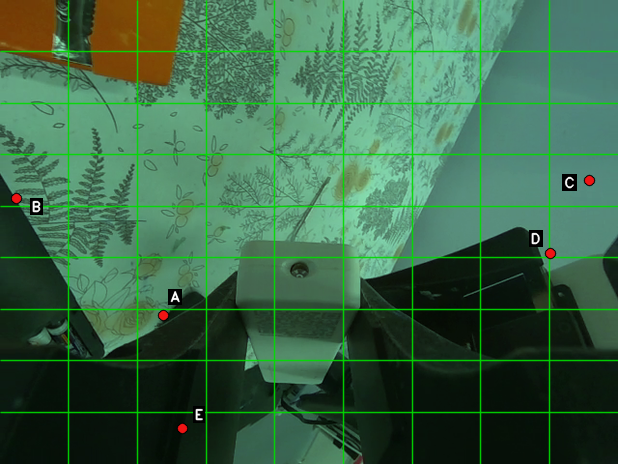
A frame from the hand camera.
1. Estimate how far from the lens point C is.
63.6 centimetres
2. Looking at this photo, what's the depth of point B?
16.1 centimetres
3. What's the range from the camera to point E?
6.1 centimetres
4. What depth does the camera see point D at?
67.0 centimetres
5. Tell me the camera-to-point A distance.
27.4 centimetres
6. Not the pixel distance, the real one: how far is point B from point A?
13.7 centimetres
